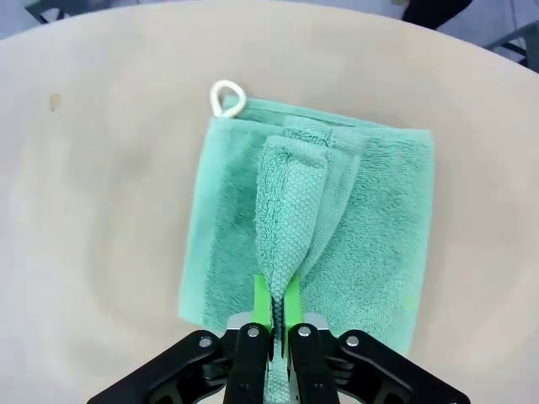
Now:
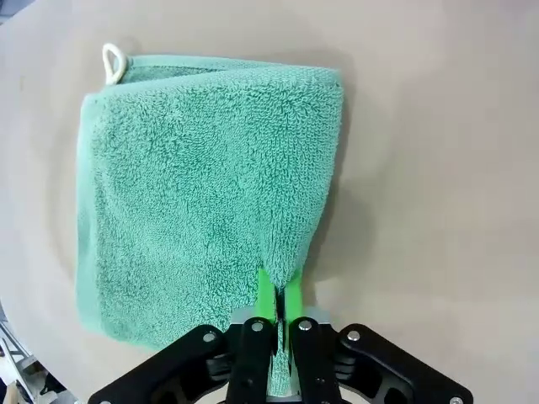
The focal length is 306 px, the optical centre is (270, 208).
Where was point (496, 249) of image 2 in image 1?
[506, 231]
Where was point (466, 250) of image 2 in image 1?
[492, 234]
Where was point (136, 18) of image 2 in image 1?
[246, 64]
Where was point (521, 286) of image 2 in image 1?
[522, 252]
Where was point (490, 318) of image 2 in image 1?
[508, 276]
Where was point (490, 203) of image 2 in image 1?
[500, 204]
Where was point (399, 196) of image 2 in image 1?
[456, 206]
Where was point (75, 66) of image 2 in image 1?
[157, 96]
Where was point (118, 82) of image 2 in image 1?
[235, 117]
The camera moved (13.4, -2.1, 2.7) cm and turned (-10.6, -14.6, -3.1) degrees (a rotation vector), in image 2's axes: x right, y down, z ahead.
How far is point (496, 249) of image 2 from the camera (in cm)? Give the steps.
In image 1: (506, 231)
Lens distortion: too large to triangulate
Estimated depth ≈ 12.3 cm
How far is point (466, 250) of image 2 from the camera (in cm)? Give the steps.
In image 1: (492, 234)
Lens distortion: too large to triangulate
Estimated depth ≈ 12.9 cm
